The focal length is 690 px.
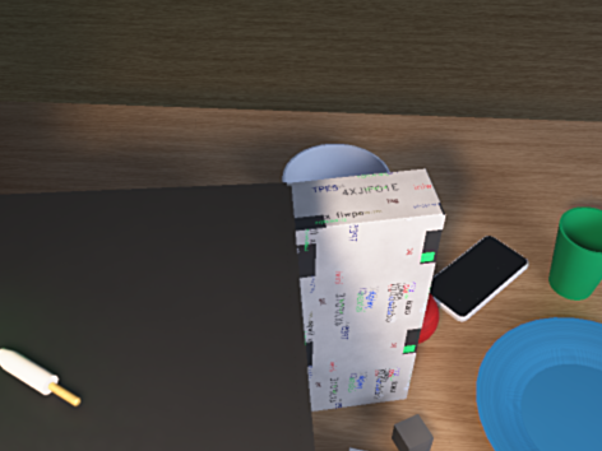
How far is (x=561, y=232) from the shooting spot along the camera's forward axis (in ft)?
2.698

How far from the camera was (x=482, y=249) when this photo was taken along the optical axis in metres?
0.926

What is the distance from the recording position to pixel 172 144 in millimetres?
1085

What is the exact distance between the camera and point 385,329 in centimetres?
67.7

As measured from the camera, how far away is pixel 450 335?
840mm

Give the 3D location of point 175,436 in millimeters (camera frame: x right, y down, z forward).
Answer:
(-57, 96, 319)

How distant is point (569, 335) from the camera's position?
0.823m

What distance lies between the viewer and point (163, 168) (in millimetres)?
1045

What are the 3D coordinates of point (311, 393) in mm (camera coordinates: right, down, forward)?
(11, 176, 740)

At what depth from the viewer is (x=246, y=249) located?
399mm

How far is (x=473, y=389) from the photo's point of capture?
79.0cm

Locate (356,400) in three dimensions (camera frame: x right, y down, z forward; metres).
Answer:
(0.060, 0.190, 0.766)
